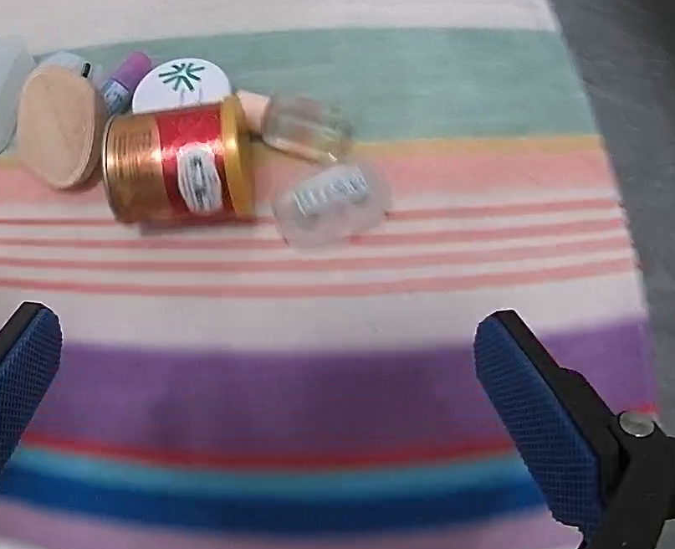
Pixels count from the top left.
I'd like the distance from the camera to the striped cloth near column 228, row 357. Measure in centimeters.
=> 23.4 centimeters.
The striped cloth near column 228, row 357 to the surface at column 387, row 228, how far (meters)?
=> 0.098 meters.
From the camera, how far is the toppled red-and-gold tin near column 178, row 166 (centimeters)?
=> 20.8 centimeters.
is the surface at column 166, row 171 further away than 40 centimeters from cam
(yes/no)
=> No.
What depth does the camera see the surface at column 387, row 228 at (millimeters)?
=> 256 millimeters.
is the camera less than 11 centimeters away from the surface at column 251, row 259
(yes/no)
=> No.
